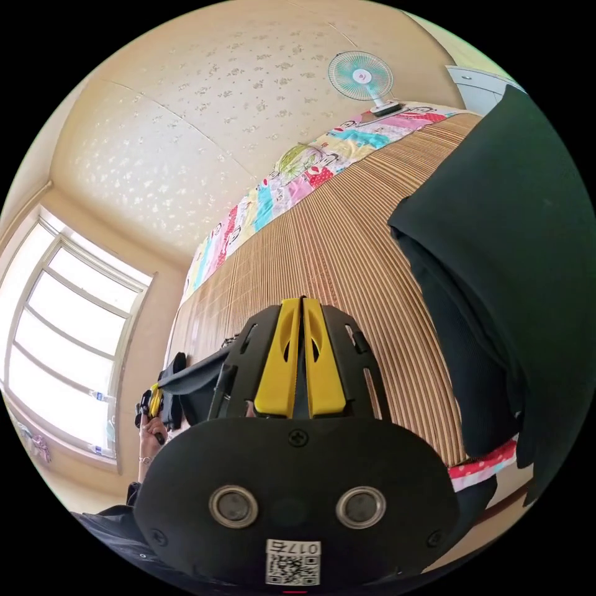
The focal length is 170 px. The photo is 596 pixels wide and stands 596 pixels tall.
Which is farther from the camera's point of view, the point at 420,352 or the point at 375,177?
the point at 375,177

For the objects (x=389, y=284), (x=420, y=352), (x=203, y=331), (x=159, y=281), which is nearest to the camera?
(x=420, y=352)

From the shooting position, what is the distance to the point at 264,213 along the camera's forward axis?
75.4 centimetres

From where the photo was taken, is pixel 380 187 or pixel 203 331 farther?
pixel 203 331

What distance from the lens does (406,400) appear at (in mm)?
175

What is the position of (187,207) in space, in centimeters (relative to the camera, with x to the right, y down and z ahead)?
(-92.2, -81.6, 117.7)

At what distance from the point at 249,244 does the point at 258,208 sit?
0.320 m

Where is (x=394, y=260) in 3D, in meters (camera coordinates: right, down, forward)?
(0.172, -0.076, 0.269)

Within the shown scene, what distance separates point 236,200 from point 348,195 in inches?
44.23

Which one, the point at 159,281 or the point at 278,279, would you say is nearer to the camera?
the point at 278,279

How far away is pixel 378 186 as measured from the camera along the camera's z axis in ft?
1.195

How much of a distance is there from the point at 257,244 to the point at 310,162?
525 mm

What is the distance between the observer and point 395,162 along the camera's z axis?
0.356m

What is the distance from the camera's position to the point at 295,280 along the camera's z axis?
41.5 cm

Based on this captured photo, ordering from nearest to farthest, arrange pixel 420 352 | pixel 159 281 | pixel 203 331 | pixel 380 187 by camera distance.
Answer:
1. pixel 420 352
2. pixel 380 187
3. pixel 203 331
4. pixel 159 281

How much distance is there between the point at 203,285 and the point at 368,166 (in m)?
0.938

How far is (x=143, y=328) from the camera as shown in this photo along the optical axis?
1149 millimetres

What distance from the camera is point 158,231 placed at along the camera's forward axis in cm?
129.0

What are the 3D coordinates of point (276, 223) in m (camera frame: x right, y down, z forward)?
(-0.073, -0.306, 0.618)

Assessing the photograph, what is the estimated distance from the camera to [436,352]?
0.578 feet

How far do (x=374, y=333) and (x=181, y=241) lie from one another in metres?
1.831

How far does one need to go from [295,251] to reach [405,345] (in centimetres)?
36.2

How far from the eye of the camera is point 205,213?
1.256 meters
